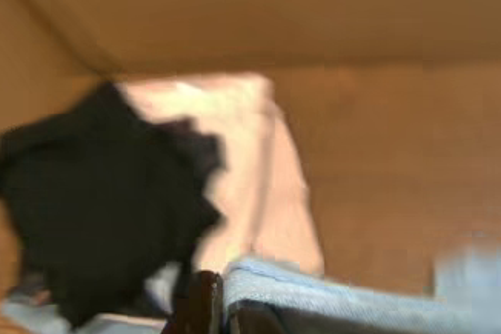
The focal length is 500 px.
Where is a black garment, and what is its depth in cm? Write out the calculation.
Pixel: (97, 187)
Opposite edges: (21, 241), (187, 158)
Span in pixels = sqrt((187 - 21)**2 + (241 - 158)**2) = 186 px
True span ~ 18.3 cm
Depth = focal length * true span / span in pixels = 500 * 18.3 / 186 = 49.2 cm
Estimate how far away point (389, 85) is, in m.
0.64
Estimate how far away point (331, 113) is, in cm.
64.1
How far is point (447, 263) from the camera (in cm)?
48.8
